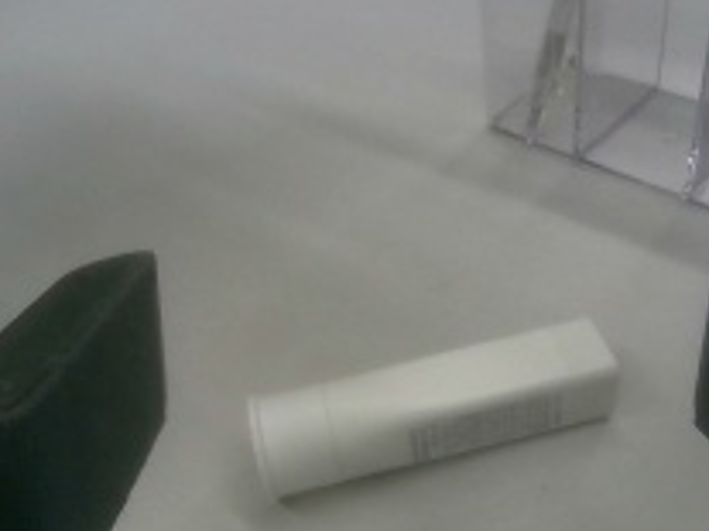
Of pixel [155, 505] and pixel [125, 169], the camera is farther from pixel [125, 169].
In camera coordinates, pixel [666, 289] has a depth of 21.9 centimeters.
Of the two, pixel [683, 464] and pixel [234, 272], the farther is pixel [234, 272].
